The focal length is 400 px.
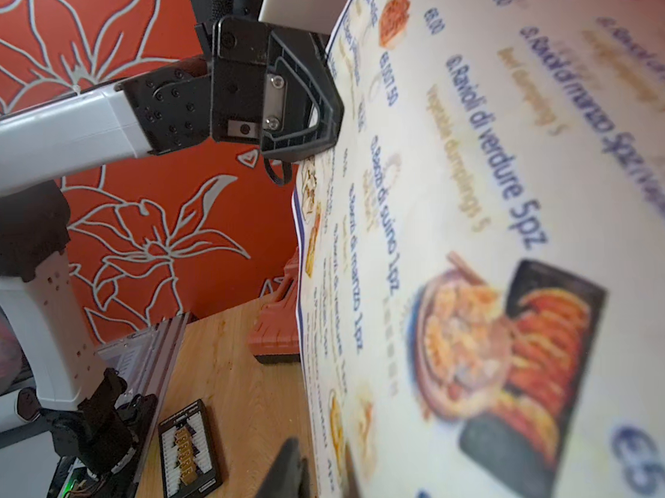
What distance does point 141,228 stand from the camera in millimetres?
814

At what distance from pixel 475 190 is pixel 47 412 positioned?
636 millimetres

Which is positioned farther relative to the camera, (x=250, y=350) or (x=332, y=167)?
(x=250, y=350)

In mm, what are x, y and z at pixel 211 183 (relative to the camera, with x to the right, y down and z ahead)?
(-230, -120, 791)

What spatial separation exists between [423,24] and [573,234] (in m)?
0.090

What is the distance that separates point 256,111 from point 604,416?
246 mm

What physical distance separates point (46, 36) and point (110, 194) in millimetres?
254

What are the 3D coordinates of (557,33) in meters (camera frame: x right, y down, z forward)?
(0.049, -0.043, 0.082)

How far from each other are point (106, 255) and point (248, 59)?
0.725 meters

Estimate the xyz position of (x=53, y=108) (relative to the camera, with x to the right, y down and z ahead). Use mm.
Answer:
(-236, -112, 353)

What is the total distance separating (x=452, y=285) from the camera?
70 mm

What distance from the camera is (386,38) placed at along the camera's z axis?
0.461 feet

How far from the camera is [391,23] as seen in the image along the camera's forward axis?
0.141 meters

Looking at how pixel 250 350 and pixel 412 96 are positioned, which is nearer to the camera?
pixel 412 96

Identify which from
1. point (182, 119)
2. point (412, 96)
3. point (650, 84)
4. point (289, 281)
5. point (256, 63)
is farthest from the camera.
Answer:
point (289, 281)

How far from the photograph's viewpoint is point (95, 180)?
76.4 cm

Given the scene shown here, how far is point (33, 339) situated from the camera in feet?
1.563

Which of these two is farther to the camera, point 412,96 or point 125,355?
point 125,355

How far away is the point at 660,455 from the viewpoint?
0.044m

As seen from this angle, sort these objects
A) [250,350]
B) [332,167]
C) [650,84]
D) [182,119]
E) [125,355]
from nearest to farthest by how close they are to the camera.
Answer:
1. [650,84]
2. [332,167]
3. [182,119]
4. [250,350]
5. [125,355]

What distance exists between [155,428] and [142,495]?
0.353ft

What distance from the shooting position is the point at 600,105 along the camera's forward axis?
0.065m

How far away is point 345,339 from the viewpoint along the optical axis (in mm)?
106
